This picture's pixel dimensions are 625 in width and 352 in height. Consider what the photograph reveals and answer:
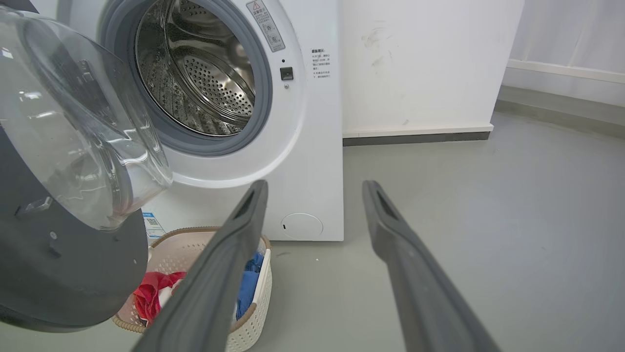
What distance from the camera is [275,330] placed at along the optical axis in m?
0.533

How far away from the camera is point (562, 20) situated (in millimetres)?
1105

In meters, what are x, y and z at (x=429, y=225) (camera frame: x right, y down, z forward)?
(0.364, 0.155, 0.732)

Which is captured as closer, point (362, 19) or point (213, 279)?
point (213, 279)

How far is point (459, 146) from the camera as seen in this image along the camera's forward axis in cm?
105.6

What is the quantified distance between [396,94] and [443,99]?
0.641 feet

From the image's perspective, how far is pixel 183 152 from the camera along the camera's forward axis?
56.4cm

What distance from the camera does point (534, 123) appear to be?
115.6cm

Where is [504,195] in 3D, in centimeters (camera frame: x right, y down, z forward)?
(65.7, 7.1, 79.6)

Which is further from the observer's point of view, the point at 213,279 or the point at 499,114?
the point at 499,114

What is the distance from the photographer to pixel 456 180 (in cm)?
88.0

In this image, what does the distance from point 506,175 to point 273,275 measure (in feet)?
2.954

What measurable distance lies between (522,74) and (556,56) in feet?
0.554

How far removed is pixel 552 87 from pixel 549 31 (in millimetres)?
302

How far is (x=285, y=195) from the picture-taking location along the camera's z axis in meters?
0.589

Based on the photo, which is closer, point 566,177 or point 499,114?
point 566,177

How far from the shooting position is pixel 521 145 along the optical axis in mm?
1017

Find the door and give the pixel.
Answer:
(49, 273)
